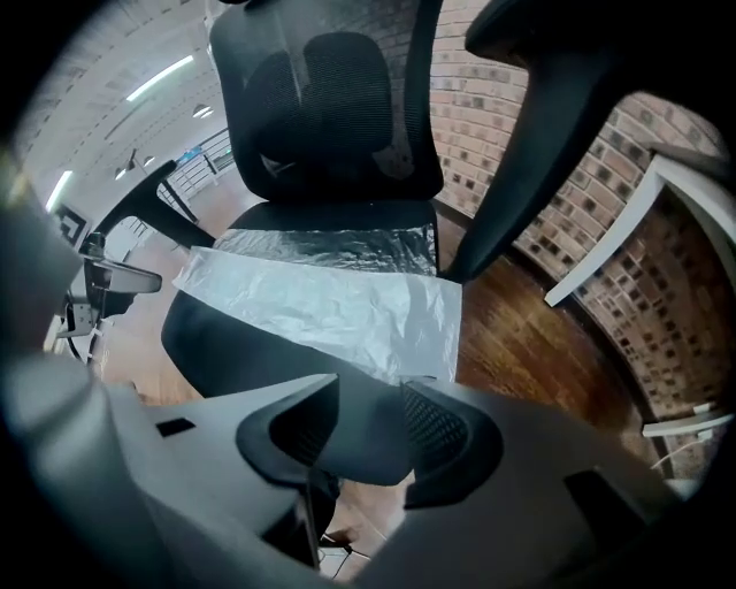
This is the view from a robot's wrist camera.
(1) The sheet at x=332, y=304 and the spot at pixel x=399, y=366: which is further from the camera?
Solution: the sheet at x=332, y=304
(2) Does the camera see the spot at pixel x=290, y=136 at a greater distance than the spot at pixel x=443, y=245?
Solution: no
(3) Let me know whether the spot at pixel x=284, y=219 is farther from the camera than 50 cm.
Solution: no
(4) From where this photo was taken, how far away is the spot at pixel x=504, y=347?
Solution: 53.1 cm
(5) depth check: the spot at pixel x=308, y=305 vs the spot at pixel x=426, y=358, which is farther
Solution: the spot at pixel x=308, y=305
